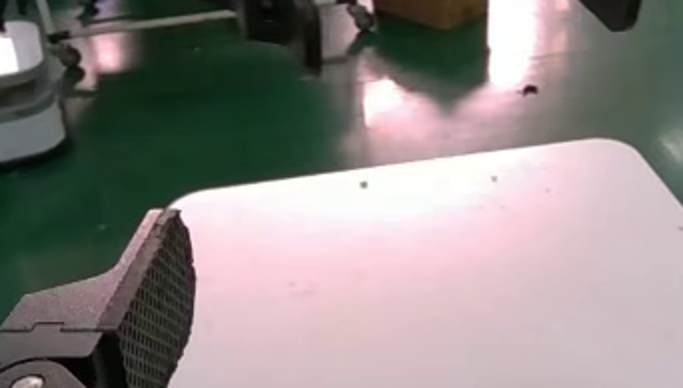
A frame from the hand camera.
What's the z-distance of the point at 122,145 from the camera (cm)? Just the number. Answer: 237
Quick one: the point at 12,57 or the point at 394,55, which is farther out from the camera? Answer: point at 394,55
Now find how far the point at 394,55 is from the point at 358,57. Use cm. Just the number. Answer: 11
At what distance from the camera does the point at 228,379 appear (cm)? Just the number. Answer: 77
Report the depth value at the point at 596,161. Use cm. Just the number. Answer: 104
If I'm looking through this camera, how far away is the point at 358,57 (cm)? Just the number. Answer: 272
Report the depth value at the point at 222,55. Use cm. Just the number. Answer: 281
